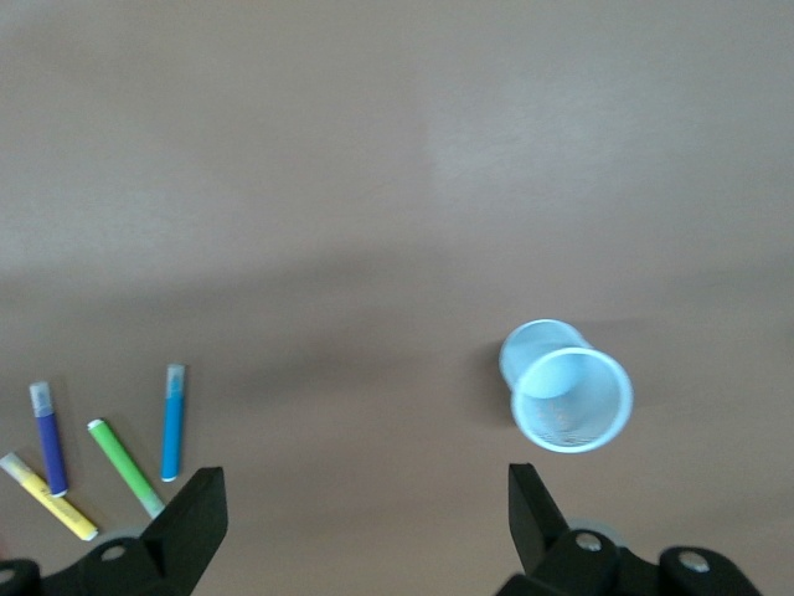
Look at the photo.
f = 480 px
forward reach from the jaw tips to the blue cup (cm) = 28
left or right from the gripper to the blue cup = right
